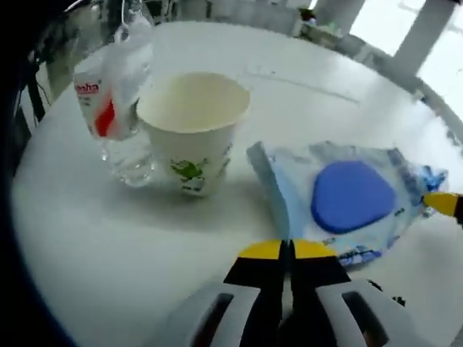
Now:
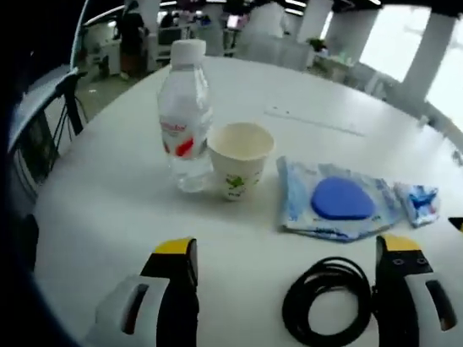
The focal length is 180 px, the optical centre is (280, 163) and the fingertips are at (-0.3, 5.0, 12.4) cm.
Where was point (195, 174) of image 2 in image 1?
[132, 160]
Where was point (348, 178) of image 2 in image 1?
[355, 158]
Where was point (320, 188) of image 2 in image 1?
[321, 184]
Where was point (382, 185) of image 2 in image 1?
[398, 159]
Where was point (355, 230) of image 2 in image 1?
[381, 239]
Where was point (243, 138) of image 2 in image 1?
[201, 95]
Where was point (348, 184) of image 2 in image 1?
[357, 167]
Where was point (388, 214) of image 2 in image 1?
[410, 201]
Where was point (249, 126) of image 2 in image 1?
[211, 77]
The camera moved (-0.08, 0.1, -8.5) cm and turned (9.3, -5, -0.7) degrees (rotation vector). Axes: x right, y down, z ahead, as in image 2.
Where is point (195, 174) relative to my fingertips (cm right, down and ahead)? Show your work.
Same point in image 1: (132, 160)
Lens distortion: too large to triangulate
Depth ≈ 19.9 cm
Right of the camera ≈ -10.2 cm
Down from the camera ≈ 1.3 cm
From the fingertips = (right, down, depth) - fingertips = (-10.2, 1.3, 19.9) - (-0.3, 5.0, 12.4) = (-9.9, -3.7, 7.5) cm
Would the fingertips close on that exact spot? no
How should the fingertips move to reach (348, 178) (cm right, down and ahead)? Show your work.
Same point in image 1: (355, 158)
Lens distortion: small
Without the rotation = (355, 158) rotated by (-9.3, 5, 0.7) degrees = (375, 189)
Parallax in x = 375 - 348 = 27 px
Pixels from centre = 375 - 280 = 95 px
Depth = (focal length · move right - pixels from centre · move ahead) / parallax = (180 · (-0.08) - 95 · (-8.5)) / 27 = (-14.4 - (-807.5)) / 27 = 793.1 / 27 = 29.4 cm
Right of the camera ≈ 11.8 cm
Down from the camera ≈ 2.6 cm
From the fingertips = (right, down, depth) - fingertips = (11.8, 2.6, 29.4) - (-0.3, 5.0, 12.4) = (12.1, -2.4, 17.0) cm
Would the fingertips close on that exact spot? no
